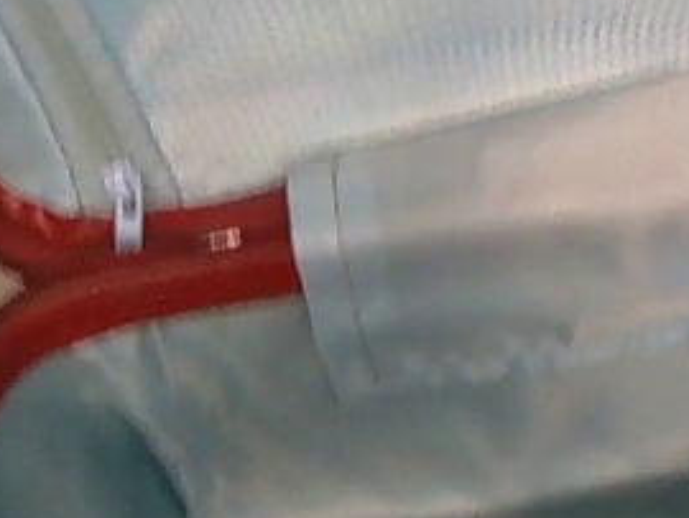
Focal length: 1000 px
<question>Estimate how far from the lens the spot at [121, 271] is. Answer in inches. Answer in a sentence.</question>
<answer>The camera sees the spot at [121, 271] at a depth of 10 in.</answer>
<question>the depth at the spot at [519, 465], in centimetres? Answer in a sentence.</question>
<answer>Along the camera's viewing axis, the spot at [519, 465] is 30 cm out.</answer>
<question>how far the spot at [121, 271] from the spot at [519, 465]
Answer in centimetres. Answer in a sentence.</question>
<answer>In the real scene, the spot at [121, 271] and the spot at [519, 465] are separated by 14 cm, point to point.</answer>
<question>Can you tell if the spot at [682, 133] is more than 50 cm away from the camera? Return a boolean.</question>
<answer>false</answer>
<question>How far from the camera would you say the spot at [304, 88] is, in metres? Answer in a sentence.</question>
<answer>Measured from the camera, the spot at [304, 88] is 0.25 m away.</answer>
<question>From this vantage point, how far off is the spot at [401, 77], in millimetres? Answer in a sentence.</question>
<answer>Relative to the camera, the spot at [401, 77] sits at a depth of 253 mm.</answer>
